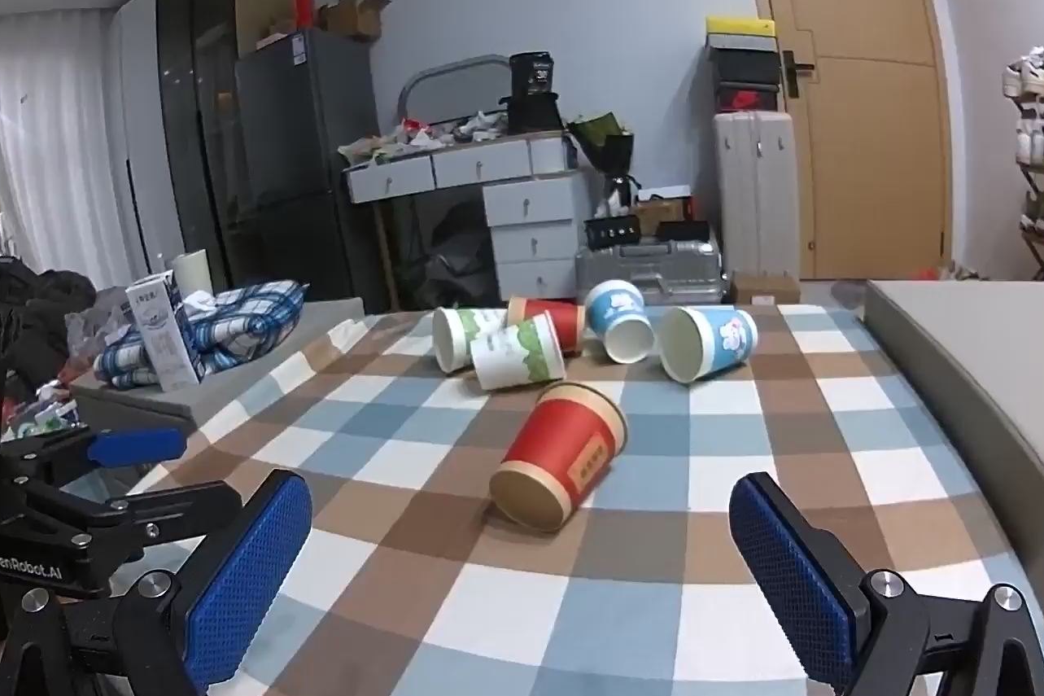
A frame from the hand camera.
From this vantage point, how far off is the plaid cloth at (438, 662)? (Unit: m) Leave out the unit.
0.208

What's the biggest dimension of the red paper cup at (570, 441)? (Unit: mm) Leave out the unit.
99

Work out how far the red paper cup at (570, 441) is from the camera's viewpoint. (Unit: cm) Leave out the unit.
30.0

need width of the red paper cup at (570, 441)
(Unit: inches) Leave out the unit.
2.3

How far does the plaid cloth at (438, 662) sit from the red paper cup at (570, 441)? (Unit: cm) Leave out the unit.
15.1

